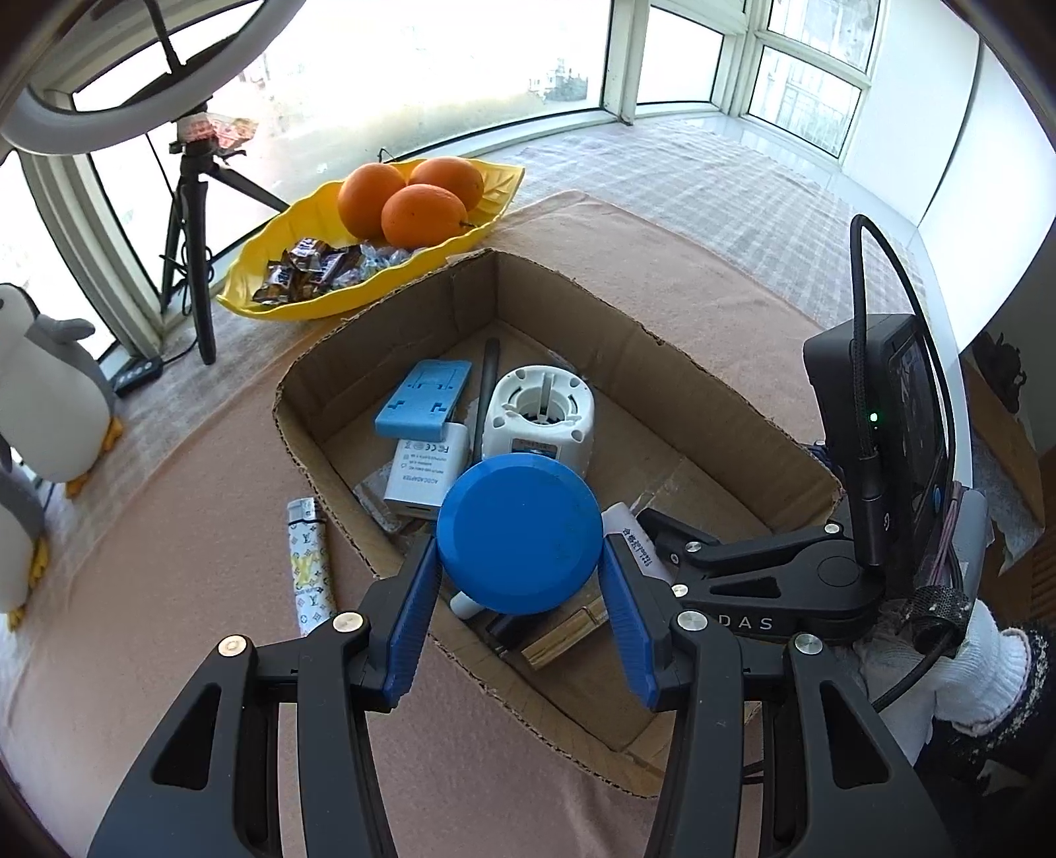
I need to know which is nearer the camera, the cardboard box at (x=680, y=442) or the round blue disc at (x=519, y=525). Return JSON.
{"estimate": "round blue disc"}

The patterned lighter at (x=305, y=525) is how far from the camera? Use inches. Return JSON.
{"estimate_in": 7.8}

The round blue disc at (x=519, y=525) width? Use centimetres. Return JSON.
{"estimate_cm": 4.6}

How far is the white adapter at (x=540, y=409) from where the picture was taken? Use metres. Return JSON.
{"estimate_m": 0.205}

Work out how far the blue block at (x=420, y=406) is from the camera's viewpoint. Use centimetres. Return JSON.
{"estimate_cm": 20.8}

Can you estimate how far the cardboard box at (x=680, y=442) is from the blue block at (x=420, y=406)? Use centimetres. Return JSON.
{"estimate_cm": 14.9}

